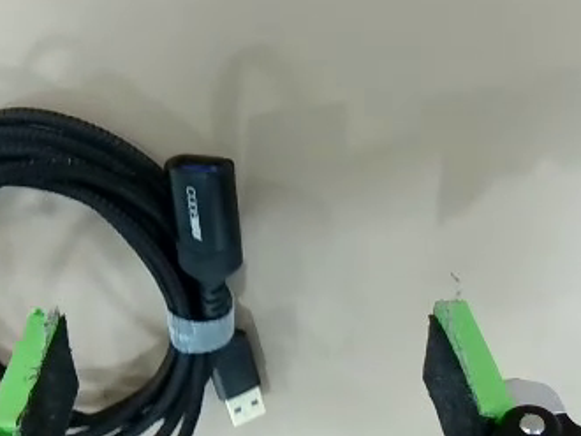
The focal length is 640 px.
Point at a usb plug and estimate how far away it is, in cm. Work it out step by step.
Pixel: (238, 384)
Edge pixels: (213, 384), (257, 372)
Size in the image = √((257 − 213)² + (384 − 372)²) = 46 px
Actual size ≈ 1.4 cm
Distance from the camera = focal length × actual size / size in the image = 640 × 1.4 / 46 = 19.5 cm
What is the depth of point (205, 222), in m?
0.16
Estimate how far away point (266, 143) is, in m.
0.17
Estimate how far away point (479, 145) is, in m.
0.17
